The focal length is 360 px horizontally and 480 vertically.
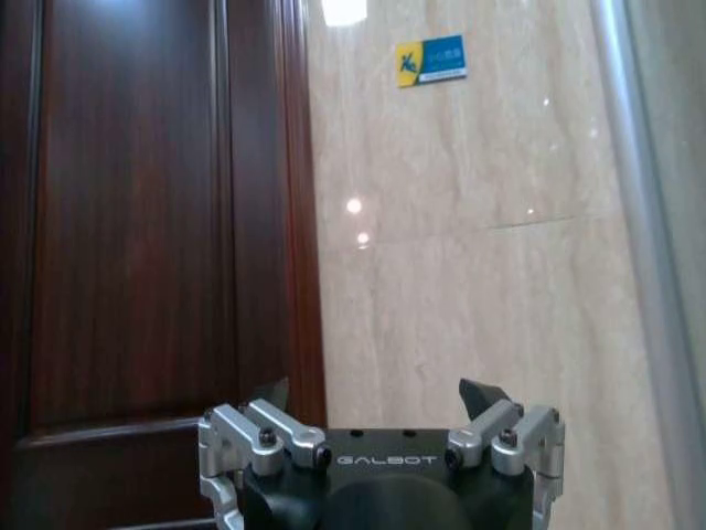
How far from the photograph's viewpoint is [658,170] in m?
0.538

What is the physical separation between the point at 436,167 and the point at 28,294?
0.829m

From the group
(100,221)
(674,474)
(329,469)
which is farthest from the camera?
(100,221)

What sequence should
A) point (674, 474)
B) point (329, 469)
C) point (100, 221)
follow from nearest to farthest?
1. point (329, 469)
2. point (674, 474)
3. point (100, 221)

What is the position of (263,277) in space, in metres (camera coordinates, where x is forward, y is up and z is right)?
(0.696, -0.011, -0.178)

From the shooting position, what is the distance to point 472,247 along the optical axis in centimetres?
58.3

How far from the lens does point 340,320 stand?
0.580m

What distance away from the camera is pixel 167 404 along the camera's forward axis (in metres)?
0.682

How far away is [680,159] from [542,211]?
183 mm

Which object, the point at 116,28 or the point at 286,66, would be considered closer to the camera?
the point at 286,66

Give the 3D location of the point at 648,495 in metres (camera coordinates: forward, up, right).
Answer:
(0.529, -0.252, 0.438)

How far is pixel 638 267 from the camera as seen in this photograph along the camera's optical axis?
1.802ft

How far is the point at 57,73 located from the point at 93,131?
0.141 metres

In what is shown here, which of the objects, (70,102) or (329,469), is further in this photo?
(70,102)

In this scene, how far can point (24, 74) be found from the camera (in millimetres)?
790

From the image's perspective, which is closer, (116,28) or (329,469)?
(329,469)

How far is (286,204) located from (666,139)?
23.03 inches

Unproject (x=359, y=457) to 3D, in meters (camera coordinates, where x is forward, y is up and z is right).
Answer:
(0.122, -0.048, 0.001)

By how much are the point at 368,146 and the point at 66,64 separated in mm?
705

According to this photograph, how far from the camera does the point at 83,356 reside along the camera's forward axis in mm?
705

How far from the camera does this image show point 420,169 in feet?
1.975

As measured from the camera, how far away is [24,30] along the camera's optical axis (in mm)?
806

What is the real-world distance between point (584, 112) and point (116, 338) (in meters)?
0.919
